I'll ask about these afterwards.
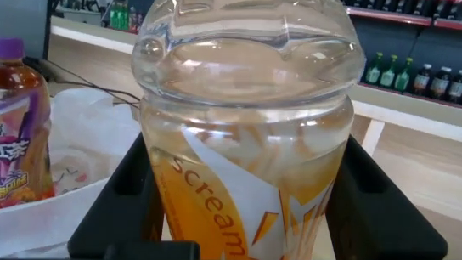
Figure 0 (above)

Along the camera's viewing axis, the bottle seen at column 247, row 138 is 0.073 m out.
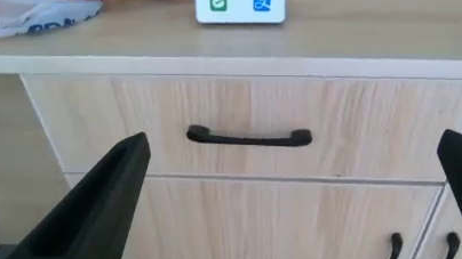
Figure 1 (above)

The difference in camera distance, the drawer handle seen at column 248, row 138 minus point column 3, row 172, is -0.764 m.
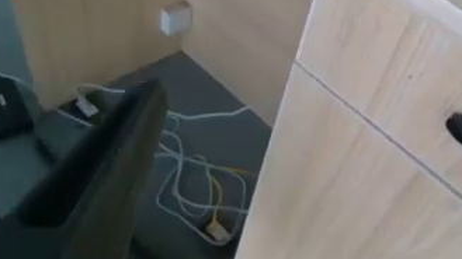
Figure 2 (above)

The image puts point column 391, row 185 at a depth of 0.479 m.
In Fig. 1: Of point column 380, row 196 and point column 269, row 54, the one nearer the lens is point column 269, row 54.
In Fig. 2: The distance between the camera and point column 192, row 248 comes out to 1.278 m.
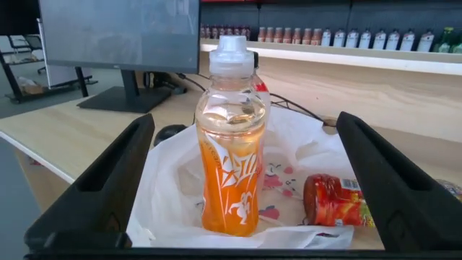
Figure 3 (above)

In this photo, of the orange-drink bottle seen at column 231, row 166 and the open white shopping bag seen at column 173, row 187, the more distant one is the open white shopping bag.
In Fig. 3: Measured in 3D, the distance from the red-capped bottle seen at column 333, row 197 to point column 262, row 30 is 2.129 m.
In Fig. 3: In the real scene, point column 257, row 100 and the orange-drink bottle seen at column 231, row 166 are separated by 0.069 m, point to point.
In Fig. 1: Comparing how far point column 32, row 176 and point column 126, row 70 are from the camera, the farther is point column 32, row 176.
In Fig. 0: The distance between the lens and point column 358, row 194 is 0.082 m.
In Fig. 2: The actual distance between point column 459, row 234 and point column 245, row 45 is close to 1.018 m.
